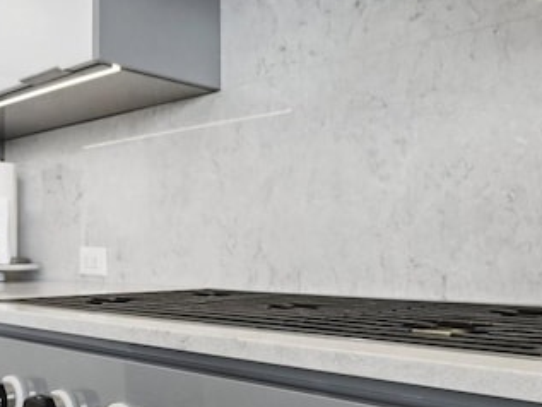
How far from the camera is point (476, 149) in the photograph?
129 cm

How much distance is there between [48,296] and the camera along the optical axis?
4.62 feet

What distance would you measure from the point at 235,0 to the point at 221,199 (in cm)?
47

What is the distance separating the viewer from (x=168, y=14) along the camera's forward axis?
64.6 inches

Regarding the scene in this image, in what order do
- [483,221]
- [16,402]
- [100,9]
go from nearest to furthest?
[16,402] → [483,221] → [100,9]

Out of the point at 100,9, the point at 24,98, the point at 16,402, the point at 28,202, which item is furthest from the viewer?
the point at 28,202

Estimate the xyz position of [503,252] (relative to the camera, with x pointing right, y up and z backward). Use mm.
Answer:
(398, -86, -1242)

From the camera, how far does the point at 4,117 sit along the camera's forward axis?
6.78ft

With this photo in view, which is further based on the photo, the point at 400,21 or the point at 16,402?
the point at 400,21

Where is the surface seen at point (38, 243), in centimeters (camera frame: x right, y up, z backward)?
(-75, -13, -224)

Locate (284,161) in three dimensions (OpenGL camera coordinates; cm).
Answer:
(3, 9, -158)

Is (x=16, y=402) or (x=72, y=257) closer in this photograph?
(x=16, y=402)

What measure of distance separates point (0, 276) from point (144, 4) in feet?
3.30

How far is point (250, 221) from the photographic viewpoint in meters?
1.64

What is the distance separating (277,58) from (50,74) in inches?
20.2

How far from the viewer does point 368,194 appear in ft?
4.69

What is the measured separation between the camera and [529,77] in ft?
4.09

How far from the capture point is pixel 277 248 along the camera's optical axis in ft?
5.18

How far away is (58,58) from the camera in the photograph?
156 cm

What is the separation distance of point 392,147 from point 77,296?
683 mm

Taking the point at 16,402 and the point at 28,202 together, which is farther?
the point at 28,202

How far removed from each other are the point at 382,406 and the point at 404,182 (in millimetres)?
799

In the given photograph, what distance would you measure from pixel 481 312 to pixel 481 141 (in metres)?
0.35
